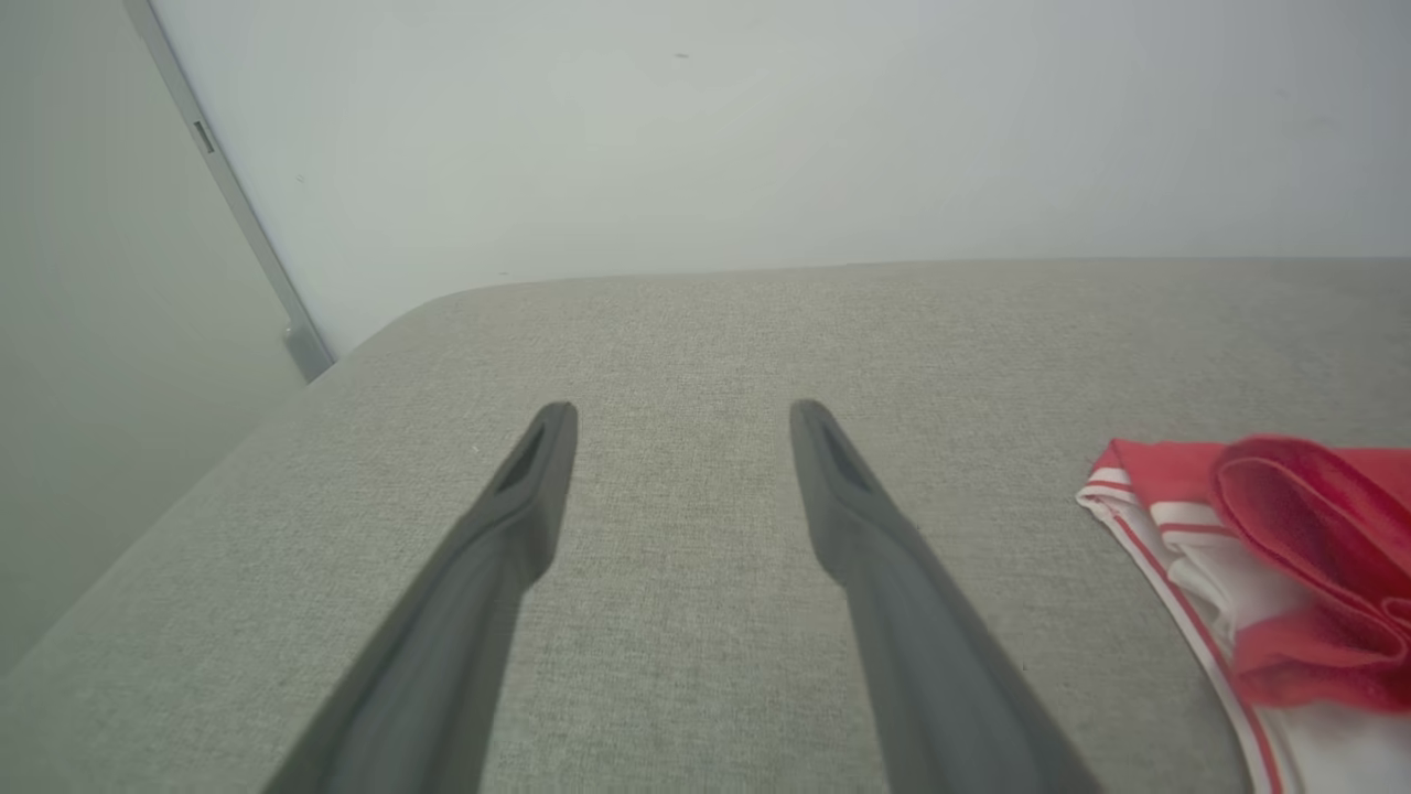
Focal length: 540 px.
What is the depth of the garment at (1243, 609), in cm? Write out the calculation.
True span: about 9.6 cm
Endpoints: (1243, 439), (1243, 753)
Span in pixels = 753 - 439 = 314 px
Depth = focal length * true span / span in pixels = 540 * 9.6 / 314 = 16.5 cm
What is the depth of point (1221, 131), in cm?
52.9
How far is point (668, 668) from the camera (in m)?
0.188
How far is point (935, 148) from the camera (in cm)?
57.7
